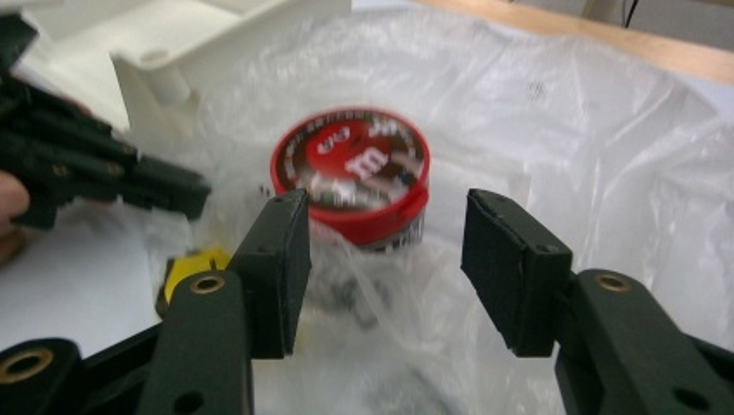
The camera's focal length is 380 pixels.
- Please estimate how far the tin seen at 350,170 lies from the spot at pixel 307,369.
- 3.6 inches
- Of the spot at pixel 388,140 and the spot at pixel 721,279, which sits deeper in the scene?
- the spot at pixel 721,279
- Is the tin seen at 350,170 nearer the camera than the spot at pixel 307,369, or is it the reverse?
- the tin seen at 350,170
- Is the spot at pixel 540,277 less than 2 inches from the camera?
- no
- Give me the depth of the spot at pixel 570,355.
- 2.8 inches
